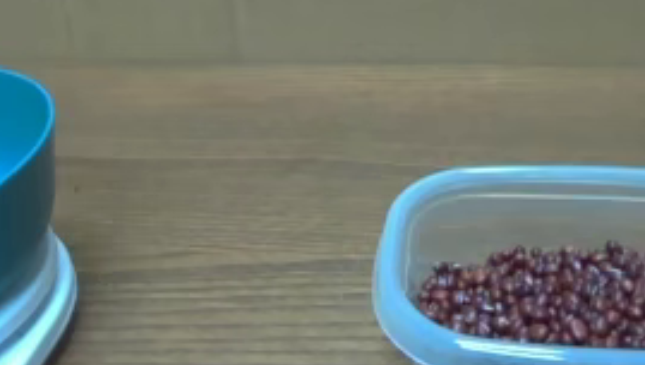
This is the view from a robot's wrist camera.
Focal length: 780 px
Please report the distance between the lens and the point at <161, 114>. ~0.575 metres
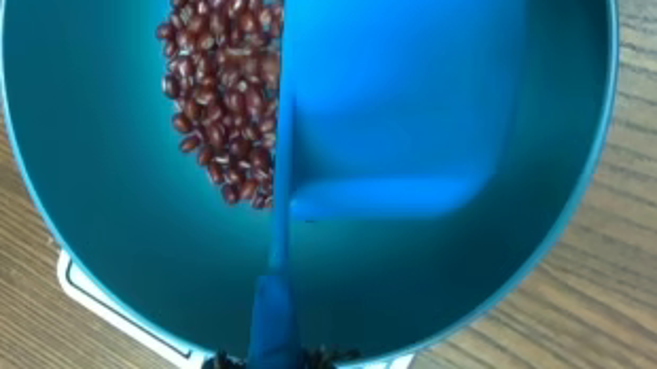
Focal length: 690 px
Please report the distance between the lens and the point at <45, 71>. ~0.207 metres
